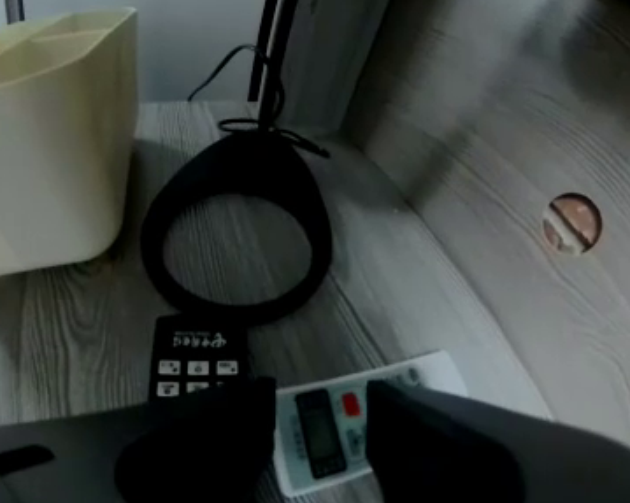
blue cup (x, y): Not visible
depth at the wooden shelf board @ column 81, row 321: 12.9 cm
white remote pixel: column 325, row 430
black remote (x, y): column 197, row 353
